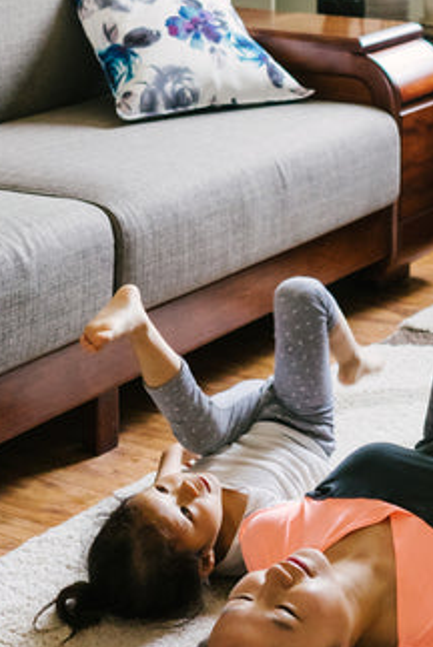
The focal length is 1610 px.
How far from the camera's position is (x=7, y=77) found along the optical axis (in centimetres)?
315

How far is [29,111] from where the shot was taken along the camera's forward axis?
3.24 metres

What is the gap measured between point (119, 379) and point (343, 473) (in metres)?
0.72

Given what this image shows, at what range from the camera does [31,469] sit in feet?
8.82

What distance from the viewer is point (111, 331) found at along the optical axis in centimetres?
215

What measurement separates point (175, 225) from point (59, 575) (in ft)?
2.26

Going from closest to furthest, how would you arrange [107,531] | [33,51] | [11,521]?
[107,531]
[11,521]
[33,51]

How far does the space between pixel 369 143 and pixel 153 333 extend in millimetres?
1137

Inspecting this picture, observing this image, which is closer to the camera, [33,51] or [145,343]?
[145,343]

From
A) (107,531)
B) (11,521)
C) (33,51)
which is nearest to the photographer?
(107,531)

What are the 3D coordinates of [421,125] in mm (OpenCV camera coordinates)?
(449, -433, 3496)

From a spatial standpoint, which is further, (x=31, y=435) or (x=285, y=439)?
(x=31, y=435)

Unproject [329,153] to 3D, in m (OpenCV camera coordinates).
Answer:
(0.22, -0.33, 3.12)

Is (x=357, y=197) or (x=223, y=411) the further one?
(x=357, y=197)

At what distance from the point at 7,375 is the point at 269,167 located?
0.72 m

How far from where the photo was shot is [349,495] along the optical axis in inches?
79.7

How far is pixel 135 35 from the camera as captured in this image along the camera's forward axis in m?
3.18

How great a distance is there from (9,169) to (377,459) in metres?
1.04

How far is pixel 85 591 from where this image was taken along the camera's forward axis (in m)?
2.13

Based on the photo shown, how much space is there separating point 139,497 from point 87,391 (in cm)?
61

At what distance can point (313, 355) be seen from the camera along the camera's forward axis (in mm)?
2425

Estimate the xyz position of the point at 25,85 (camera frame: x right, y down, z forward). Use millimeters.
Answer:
(-378, -471, 3200)

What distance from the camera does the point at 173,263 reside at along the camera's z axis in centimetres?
273
